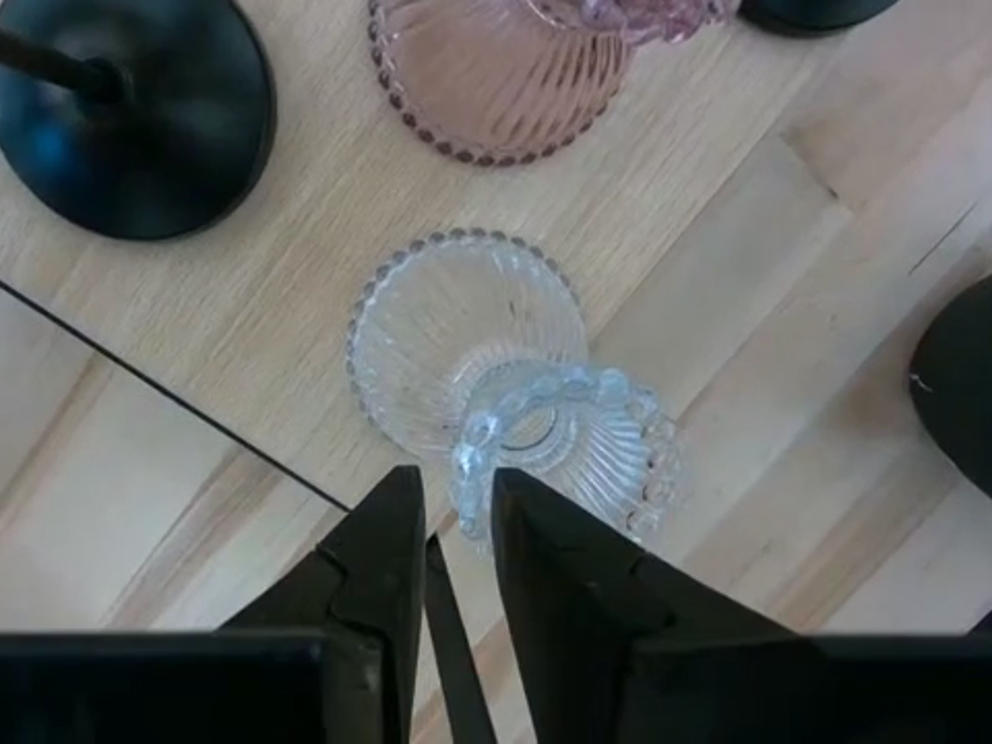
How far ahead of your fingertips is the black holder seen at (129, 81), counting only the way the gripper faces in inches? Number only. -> 3.6
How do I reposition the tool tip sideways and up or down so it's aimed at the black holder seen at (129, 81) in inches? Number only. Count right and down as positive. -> -3.2, -2.7
